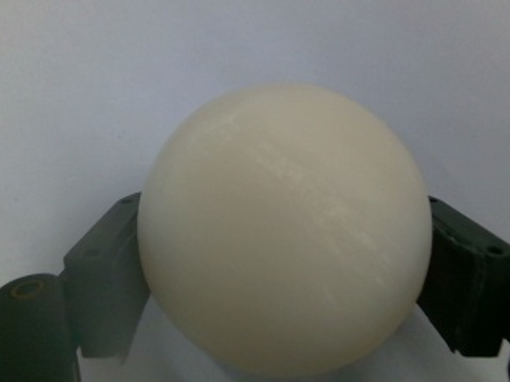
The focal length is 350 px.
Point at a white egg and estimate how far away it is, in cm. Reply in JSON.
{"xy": [284, 220], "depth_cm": 6.3}
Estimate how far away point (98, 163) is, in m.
0.11
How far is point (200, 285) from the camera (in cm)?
6.7
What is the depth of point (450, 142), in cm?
11.2
